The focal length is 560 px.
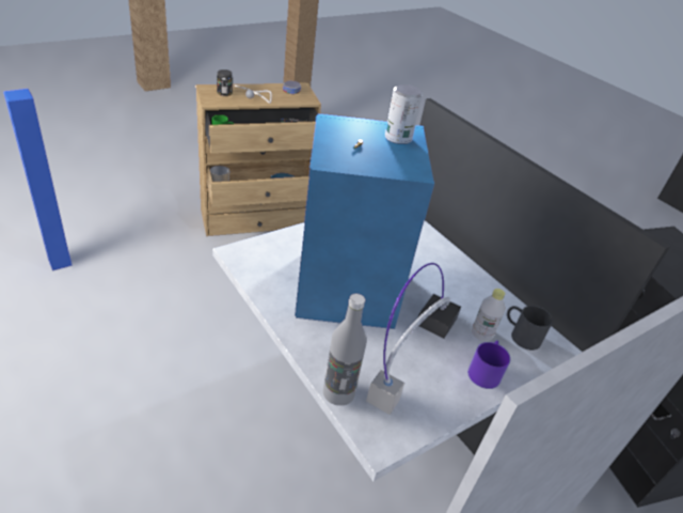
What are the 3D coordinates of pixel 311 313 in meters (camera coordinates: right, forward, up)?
(-0.080, 1.468, -0.149)

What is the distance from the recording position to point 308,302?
144.4cm

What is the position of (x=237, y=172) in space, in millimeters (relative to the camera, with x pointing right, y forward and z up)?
(-528, 2826, 426)

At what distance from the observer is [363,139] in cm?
133.4

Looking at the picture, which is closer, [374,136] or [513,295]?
[374,136]

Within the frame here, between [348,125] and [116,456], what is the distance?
1.397 m

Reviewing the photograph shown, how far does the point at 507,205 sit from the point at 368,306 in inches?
21.16

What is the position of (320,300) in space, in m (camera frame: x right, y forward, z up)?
(-0.054, 1.438, -0.113)

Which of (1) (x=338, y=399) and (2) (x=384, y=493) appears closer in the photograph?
(1) (x=338, y=399)

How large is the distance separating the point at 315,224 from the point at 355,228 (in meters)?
0.093

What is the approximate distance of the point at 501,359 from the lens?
140.3cm

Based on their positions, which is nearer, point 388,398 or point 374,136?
point 388,398

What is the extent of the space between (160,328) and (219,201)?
0.645 m

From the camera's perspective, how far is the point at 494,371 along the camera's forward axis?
52.77 inches

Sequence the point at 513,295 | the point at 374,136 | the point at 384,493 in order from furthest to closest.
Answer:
the point at 384,493 → the point at 513,295 → the point at 374,136

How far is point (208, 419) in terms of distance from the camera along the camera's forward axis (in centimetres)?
207.8

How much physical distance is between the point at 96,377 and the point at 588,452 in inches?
68.64

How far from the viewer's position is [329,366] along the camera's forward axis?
1.232 meters

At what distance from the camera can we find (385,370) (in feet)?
4.017

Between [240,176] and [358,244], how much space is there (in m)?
1.667

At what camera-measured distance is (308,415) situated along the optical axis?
84.75 inches

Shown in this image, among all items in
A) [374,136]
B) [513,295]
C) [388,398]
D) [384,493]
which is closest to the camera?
[388,398]

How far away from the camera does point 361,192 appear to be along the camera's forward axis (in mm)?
1231
